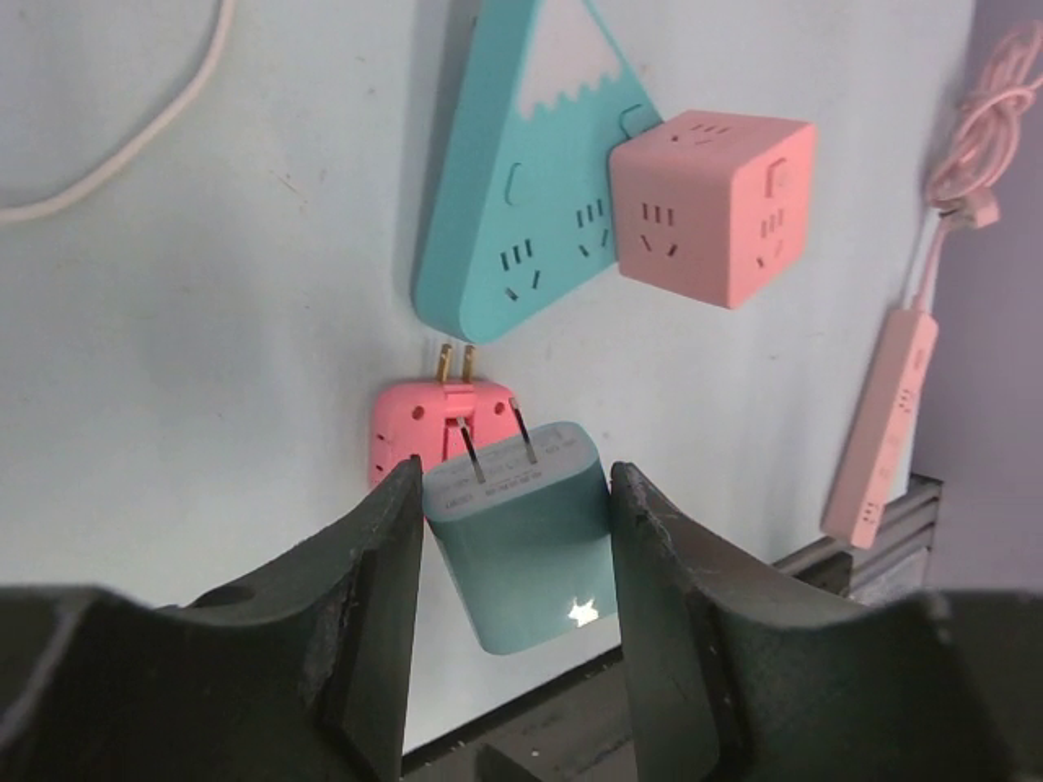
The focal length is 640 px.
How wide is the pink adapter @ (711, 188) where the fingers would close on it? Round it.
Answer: 3 inches
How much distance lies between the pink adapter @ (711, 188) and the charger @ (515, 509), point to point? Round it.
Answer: 6 inches
